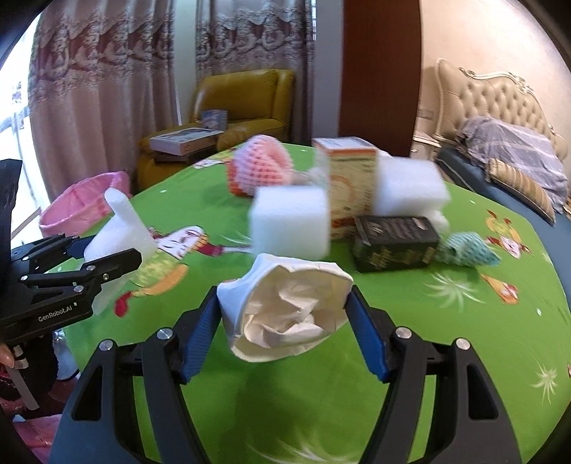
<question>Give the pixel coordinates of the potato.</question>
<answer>not in view</answer>
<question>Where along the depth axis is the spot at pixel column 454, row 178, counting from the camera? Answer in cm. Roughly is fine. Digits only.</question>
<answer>118</answer>
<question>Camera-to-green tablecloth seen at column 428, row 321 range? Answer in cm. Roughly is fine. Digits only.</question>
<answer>15</answer>
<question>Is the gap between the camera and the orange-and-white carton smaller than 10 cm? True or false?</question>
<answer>false</answer>
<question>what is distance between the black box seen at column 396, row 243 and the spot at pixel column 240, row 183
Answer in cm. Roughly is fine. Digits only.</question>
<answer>21</answer>
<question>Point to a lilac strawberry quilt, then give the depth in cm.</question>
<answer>no lilac strawberry quilt in this image</answer>
